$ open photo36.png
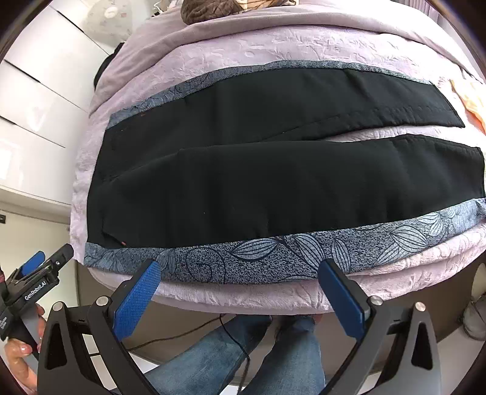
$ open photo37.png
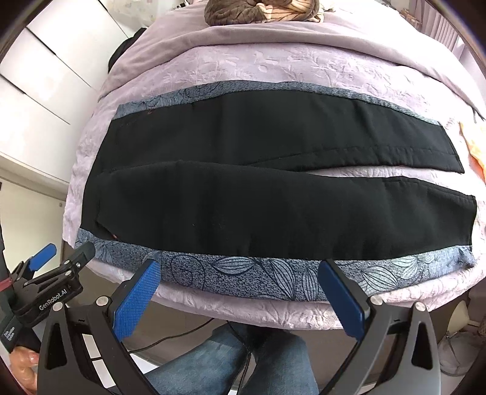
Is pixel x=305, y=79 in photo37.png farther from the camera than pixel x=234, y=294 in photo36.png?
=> yes
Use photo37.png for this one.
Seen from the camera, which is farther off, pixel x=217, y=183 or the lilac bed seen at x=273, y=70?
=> the lilac bed seen at x=273, y=70
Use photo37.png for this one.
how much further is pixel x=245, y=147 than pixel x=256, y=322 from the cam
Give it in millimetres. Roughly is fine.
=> approx. 66 mm
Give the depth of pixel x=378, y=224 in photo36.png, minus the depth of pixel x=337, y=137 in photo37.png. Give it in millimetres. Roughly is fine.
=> -77 mm
